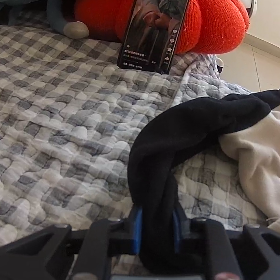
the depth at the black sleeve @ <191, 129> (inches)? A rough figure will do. 7 inches.
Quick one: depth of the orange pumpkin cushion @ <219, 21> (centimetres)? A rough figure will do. 35 centimetres.
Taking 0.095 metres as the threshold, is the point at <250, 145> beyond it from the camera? Yep.
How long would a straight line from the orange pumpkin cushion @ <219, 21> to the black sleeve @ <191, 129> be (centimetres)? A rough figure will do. 28 centimetres.
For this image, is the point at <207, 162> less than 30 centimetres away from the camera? Yep.
